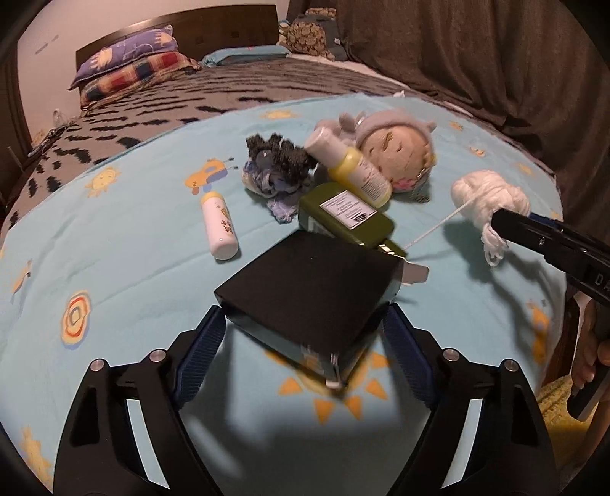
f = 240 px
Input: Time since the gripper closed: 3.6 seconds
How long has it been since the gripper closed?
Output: 3.6 seconds
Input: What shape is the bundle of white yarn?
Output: Roughly round
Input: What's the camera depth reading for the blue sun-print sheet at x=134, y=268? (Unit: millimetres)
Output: 143 mm
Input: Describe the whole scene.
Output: A black gripper holds a dark box above a light blue sheet printed with suns and animals, with bottles, soft toys and white yarn nearby. A second black gripper reaches in from the right with a hand near it. Behind them are a striped bedspread, pillows, a dark headboard and a brown curtain.
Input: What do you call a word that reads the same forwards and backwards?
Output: It is called a palindrome.
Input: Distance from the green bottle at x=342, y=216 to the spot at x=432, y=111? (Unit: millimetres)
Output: 558 mm
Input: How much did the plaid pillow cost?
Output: Can't tell from the photo
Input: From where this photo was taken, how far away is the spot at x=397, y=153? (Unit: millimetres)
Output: 170 mm
